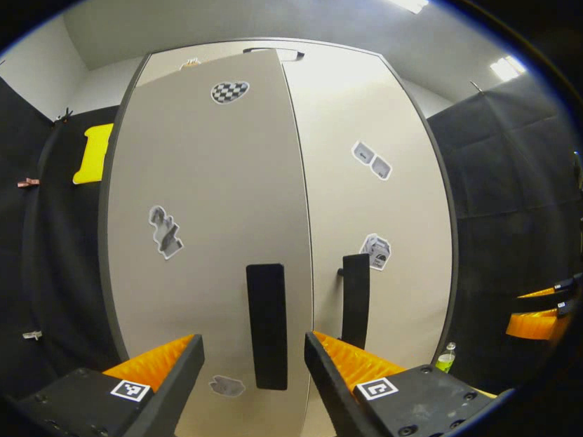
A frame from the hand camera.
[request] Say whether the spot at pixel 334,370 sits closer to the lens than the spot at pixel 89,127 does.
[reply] yes
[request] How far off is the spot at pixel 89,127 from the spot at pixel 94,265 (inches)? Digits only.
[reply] 27.9
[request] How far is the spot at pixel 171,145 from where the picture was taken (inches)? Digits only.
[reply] 8.9
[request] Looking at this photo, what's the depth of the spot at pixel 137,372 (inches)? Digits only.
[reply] 2.4
